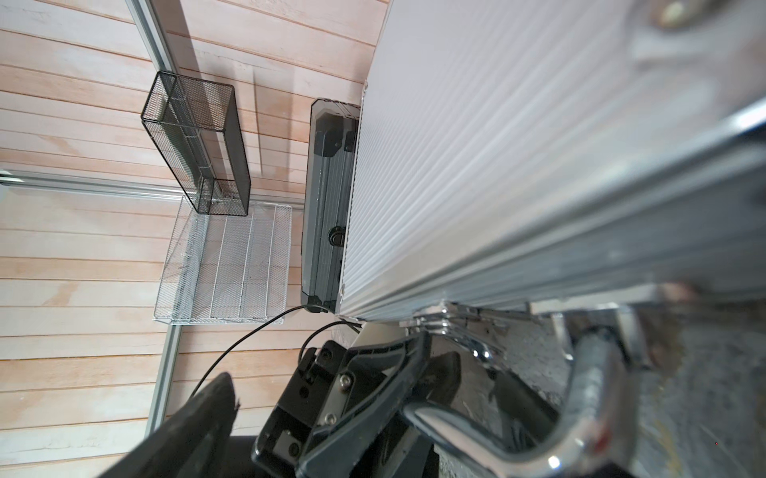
Prompt: Work out how far the gripper fingertips are from the chrome handle at (x=591, y=440). In centimetres, please.
Response: 6.2 centimetres

